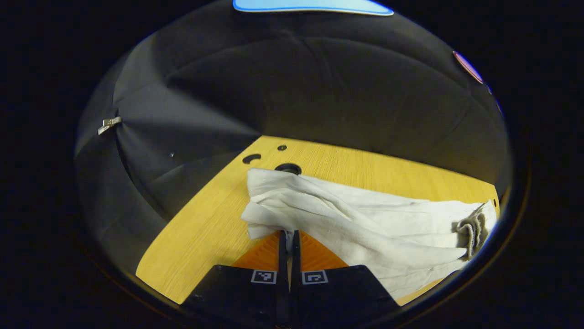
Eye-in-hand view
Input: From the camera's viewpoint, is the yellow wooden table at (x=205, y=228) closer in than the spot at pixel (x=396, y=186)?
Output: Yep
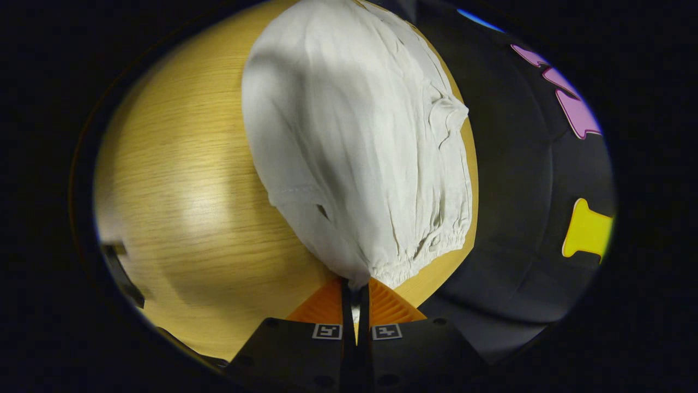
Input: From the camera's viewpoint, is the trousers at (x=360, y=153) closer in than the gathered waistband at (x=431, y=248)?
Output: Yep
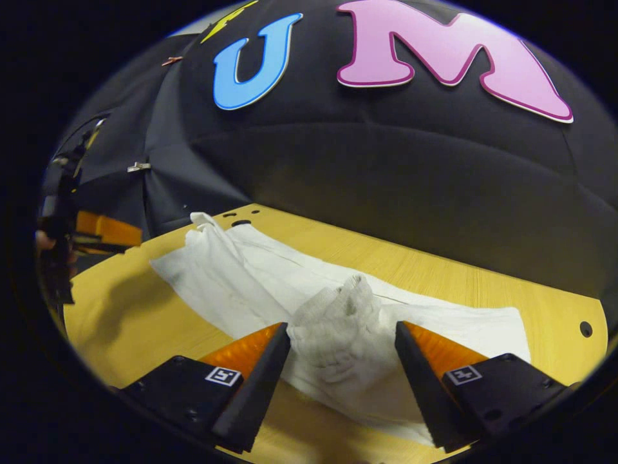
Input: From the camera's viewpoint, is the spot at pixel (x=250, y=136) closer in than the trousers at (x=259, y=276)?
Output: Nope
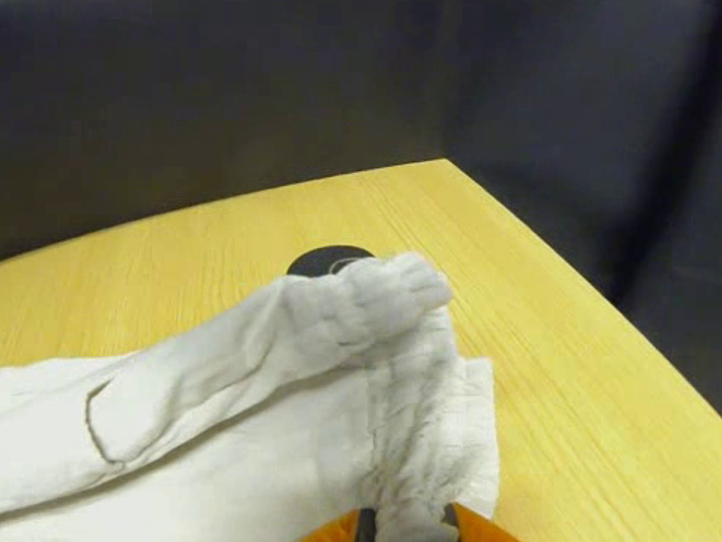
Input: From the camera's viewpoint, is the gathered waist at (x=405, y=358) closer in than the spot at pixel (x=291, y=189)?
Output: Yep
